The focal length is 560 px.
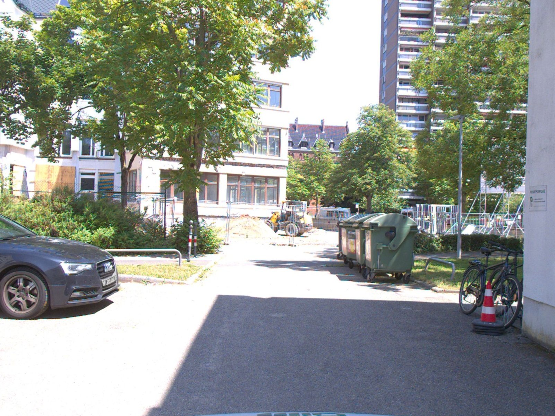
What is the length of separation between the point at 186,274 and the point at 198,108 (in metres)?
5.75

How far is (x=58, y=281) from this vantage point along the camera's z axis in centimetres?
709

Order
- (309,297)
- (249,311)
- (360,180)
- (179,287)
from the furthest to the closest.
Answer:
(360,180) → (179,287) → (309,297) → (249,311)

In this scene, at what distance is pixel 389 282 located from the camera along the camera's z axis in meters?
12.3

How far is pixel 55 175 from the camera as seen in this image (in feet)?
162

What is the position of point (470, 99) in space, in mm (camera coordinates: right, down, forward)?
(7032, -3773, 20501)

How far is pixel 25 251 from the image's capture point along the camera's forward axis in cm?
719

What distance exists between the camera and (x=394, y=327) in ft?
24.1

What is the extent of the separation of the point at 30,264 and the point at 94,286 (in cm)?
84

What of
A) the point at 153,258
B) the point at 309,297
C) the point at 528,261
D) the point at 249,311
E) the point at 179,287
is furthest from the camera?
the point at 153,258

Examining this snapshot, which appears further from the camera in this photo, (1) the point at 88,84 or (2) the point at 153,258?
(1) the point at 88,84

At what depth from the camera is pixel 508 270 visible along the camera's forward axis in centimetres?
748

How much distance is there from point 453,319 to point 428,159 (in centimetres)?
1559

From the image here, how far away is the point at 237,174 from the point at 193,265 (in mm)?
34634

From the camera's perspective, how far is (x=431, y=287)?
1131cm

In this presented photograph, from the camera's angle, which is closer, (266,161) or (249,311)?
(249,311)

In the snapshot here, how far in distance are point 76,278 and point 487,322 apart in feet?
17.3

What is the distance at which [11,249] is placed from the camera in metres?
7.16

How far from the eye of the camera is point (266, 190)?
49.8 metres

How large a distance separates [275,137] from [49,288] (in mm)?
43764

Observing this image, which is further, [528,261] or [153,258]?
[153,258]

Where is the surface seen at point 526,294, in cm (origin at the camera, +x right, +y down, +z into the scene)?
(308, 102, 696)

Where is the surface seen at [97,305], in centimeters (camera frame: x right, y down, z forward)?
(-264, 137, 817)
